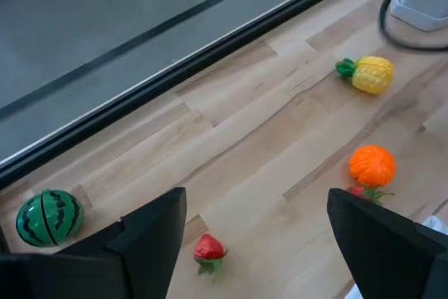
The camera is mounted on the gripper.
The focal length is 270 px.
Question: Which of the two, the small red toy strawberry at column 210, row 250 or the toy watermelon at column 50, row 218, is closer to the fingers of the gripper?
Answer: small red toy strawberry

